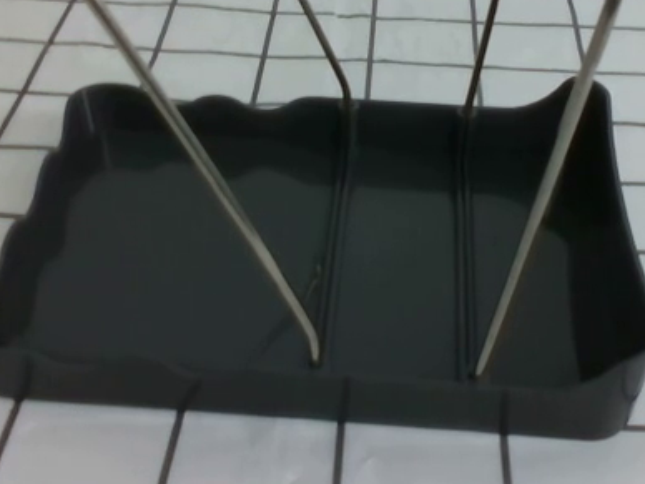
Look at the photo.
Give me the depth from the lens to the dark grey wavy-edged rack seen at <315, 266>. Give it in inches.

14.1 inches

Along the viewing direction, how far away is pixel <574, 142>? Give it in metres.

0.400 metres

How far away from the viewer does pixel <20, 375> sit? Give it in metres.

0.302 metres

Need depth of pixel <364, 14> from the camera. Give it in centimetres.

49.4 centimetres

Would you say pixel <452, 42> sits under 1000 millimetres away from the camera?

yes

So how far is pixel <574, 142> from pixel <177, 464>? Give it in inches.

8.1 inches

